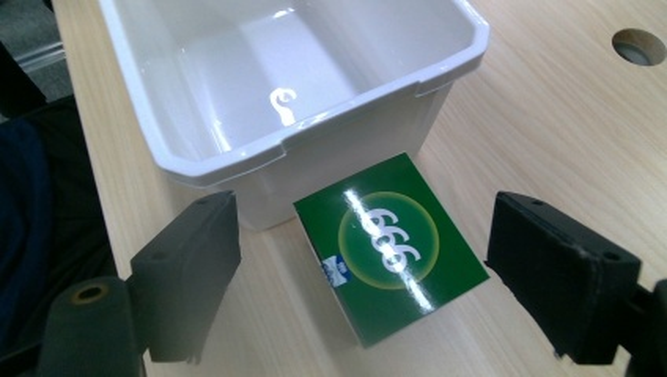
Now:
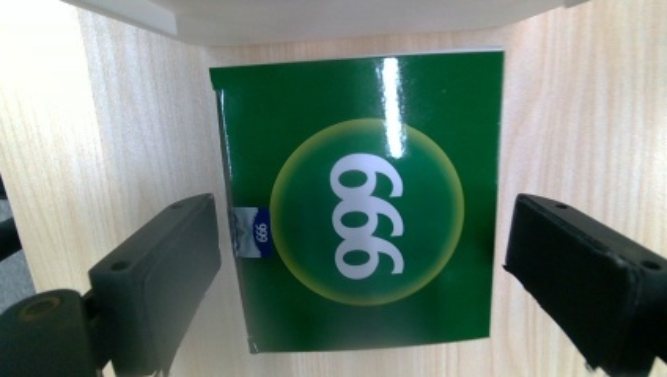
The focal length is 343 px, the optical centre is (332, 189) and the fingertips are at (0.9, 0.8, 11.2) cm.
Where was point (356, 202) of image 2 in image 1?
[379, 231]
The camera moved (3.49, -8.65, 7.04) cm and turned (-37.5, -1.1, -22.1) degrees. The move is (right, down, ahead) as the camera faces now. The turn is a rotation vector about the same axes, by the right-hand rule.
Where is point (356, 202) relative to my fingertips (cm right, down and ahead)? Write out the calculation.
Same point in image 1: (379, 231)
Lens distortion: small
With the camera's turn undone = (379, 231) rotated by (37.5, 1.1, 22.1) degrees = (419, 13)
Disparity in y = 13 - 202 = -189 px
Pixels from centre = 13 - 189 = -176 px
Depth = (focal length · move down - pixels from centre · move ahead) / disparity = (343 · (-8.65) - (-176) · 7.04) / (-189) = (-2966.95 - (-1239.04)) / (-189) = -1727.91 / (-189) = 9.1 cm
Right of the camera = (x - centre x) · depth / focal length = (356 - 332) · 9.1 / 343 = 0.6 cm
Down from the camera = (y - centre y) · depth / focal length = (202 - 189) · 9.1 / 343 = 0.3 cm
Offset = (right, down, depth) - fingertips = (0.6, 0.3, 9.1) - (0.9, 0.8, 11.2) = (-0.3, -0.5, -2.1) cm
Between the fingers? maybe
